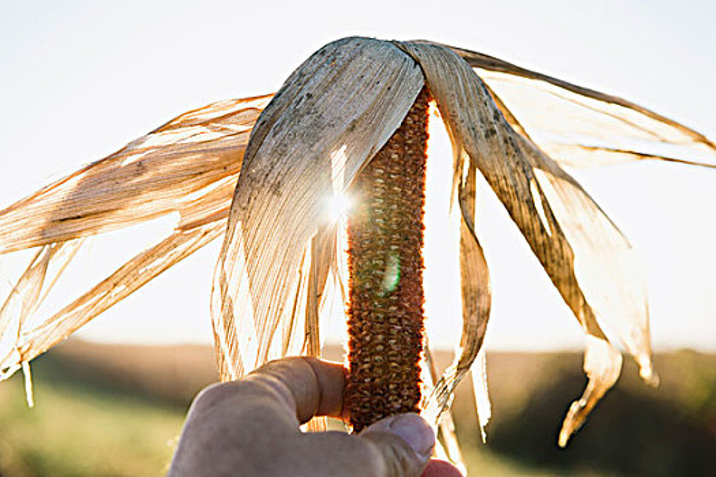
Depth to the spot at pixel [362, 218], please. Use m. 0.397
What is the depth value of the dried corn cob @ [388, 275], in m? 0.391
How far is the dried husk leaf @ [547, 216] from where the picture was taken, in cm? 40.8
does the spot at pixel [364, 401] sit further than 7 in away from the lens Yes.
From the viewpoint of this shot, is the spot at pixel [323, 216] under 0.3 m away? No.
